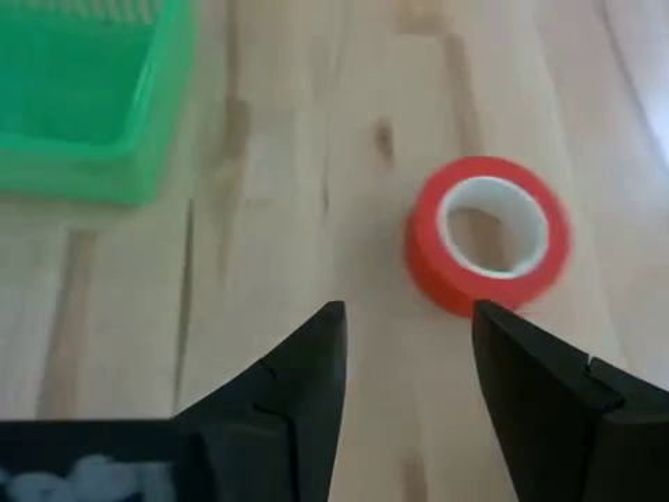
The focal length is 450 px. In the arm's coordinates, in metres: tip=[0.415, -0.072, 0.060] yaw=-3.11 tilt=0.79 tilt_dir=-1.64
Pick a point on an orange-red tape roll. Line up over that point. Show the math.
Orange-red tape roll: pixel (485, 183)
Going straight down, the gripper lands at: (387, 375)
Gap right in the image ~ 0.037 m
Gap up in the image ~ 0.073 m
Image right, in the arm's axes = (cos(yaw), sin(yaw)) = (cos(-3.11), sin(-3.11)) = (-1.000, -0.032)
Image up, in the arm's axes = (-sin(yaw), cos(yaw)) = (0.032, -1.000)
Move = gap right * image right + gap up * image up = 0.037 * (-1.000, -0.032) + 0.073 * (0.032, -1.000) = (-0.035, -0.074) m
Goal = tip + move = (0.415, -0.072) + (-0.035, -0.074) = (0.380, -0.146) m
Distance to move = sqrt((-0.035)**2 + (-0.074)**2) = 0.082 m
Already lined up (within 0.02 m)? 0.082 >= 0.02, so no
